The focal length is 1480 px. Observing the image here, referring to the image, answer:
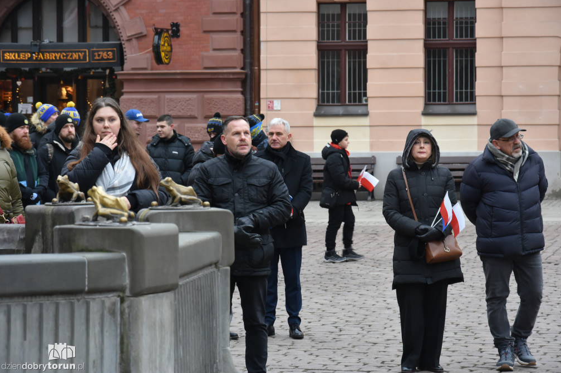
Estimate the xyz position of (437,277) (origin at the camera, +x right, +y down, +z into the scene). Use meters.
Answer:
(1.12, 0.65, 10.63)

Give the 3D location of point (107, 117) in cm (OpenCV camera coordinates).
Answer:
(-102, -41, 877)

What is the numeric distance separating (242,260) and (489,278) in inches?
95.4

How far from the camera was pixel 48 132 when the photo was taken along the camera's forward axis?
56.0ft

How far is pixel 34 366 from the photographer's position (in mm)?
5433

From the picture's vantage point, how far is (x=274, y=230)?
42.7ft

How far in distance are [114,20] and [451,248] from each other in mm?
24466

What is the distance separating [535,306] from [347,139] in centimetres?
963

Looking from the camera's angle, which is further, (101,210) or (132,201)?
(132,201)

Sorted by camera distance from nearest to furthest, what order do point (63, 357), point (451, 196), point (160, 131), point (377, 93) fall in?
1. point (63, 357)
2. point (451, 196)
3. point (160, 131)
4. point (377, 93)

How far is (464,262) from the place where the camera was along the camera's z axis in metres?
19.5

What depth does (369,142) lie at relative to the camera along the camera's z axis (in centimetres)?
3335

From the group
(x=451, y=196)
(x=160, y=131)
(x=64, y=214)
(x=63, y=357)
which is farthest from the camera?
(x=160, y=131)

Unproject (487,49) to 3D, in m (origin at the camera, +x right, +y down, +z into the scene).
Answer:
(4.53, -3.01, 32.46)

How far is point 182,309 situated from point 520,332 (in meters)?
5.43

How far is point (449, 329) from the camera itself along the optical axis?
1303 centimetres

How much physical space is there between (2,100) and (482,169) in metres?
27.6

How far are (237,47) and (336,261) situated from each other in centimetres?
1432

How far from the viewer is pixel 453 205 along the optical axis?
35.0 ft

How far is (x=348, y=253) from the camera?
20484 millimetres

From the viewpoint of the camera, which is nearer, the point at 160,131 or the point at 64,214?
the point at 64,214

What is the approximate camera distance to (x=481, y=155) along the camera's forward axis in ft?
37.1

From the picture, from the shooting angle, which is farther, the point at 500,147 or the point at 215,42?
the point at 215,42
